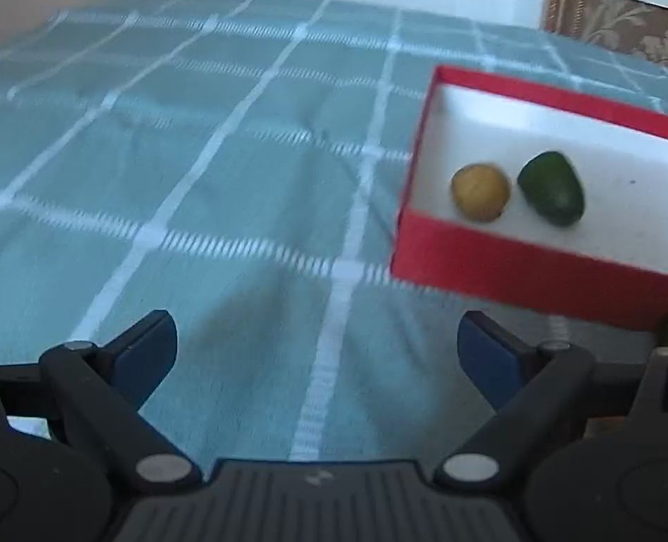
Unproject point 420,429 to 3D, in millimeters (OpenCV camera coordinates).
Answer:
(28, 51, 161)

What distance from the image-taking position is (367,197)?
0.847ft

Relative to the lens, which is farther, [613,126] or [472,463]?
[613,126]

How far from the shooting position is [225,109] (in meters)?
0.321

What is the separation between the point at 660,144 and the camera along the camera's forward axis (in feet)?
1.026

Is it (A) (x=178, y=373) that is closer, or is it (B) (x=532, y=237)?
(A) (x=178, y=373)

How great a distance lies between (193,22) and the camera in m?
0.465

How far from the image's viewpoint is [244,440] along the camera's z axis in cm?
15.3

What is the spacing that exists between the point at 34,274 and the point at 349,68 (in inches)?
11.64

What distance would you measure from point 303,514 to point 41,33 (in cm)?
55.2

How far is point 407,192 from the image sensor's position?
0.660 ft

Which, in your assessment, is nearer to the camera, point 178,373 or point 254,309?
point 178,373

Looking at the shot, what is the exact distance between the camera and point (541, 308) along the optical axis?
0.202 meters

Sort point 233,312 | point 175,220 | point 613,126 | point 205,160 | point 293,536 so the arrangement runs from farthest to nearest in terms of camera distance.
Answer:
point 613,126
point 205,160
point 175,220
point 233,312
point 293,536

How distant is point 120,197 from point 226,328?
10.1 cm

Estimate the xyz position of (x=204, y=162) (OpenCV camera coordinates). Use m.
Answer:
(-0.069, -0.057, 0.269)

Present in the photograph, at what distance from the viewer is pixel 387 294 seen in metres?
0.208

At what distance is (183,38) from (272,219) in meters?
0.285

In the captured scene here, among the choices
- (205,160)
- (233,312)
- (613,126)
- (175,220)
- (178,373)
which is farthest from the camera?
(613,126)

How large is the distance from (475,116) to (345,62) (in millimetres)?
132

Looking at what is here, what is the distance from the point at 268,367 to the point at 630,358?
0.142m

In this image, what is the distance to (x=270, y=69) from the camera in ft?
1.255

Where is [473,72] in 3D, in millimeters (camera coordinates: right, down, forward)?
(95, -130, 324)
